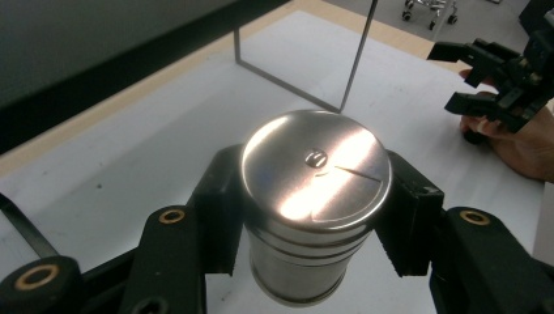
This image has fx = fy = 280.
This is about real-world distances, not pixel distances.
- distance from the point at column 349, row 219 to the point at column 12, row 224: 0.364 m
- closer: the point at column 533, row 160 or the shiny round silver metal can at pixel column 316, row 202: The shiny round silver metal can at pixel column 316, row 202
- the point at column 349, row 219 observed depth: 0.061 m
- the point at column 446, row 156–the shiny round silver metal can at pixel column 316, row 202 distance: 0.379 m
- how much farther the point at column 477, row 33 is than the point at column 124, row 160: 1.685 m
